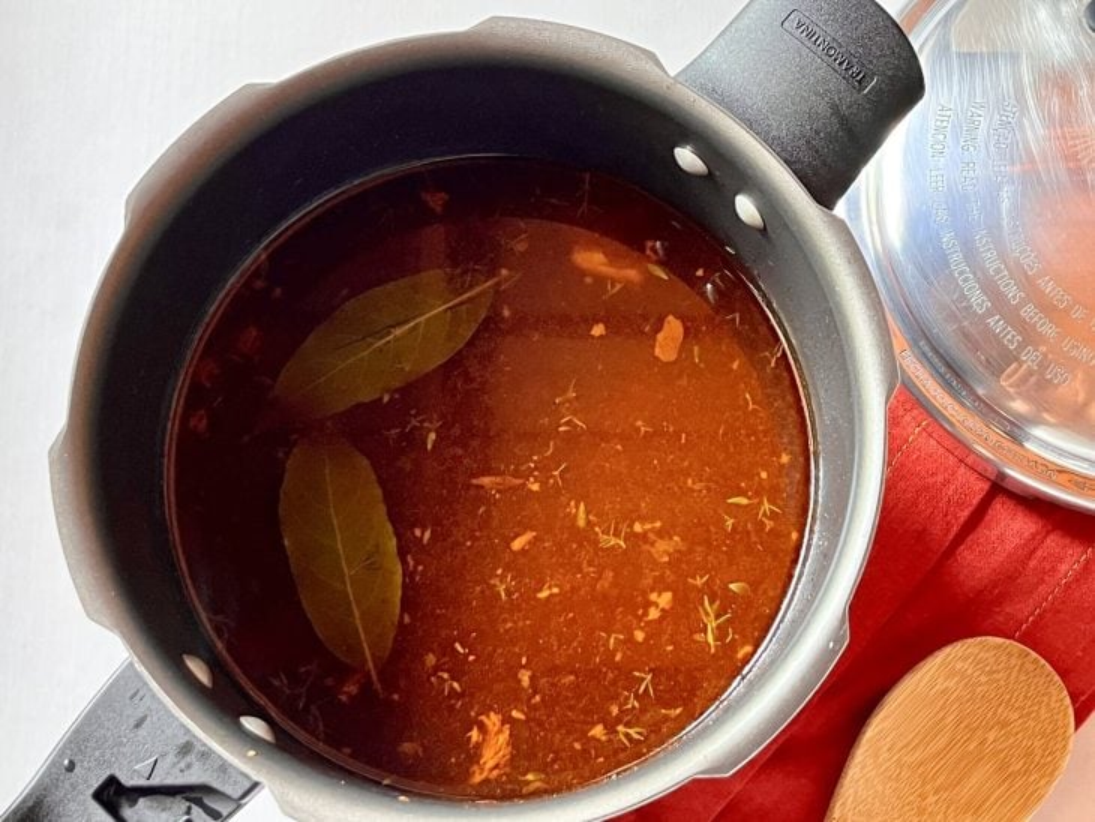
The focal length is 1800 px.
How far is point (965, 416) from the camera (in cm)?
53.2
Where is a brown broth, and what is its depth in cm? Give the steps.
Pixel: (566, 456)
Edge pixels: (377, 776), (638, 191)
Size in the image = √((638 - 377)² + (776 - 191)²) = 641 px
True size ≈ 18.4 cm
Depth = focal length × true size / size in the image = 1800 × 18.4 / 641 = 51.7 cm
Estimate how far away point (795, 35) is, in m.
0.447
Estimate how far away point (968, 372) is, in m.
0.532
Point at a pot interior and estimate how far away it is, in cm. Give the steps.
Pixel: (420, 131)
Edge pixels: (102, 311), (852, 323)
Size in the image = √((852 - 102)² + (323 - 311)²) = 750 px
True size ≈ 20.4 cm
Depth = focal length × true size / size in the image = 1800 × 20.4 / 750 = 49.0 cm
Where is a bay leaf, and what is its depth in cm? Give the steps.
Pixel: (341, 549)
Edge pixels: (317, 438), (377, 690)
Size in the image = √((377 - 317)² + (690 - 438)²) = 259 px
True size ≈ 7.4 cm
Depth = focal length × true size / size in the image = 1800 × 7.4 / 259 = 51.4 cm
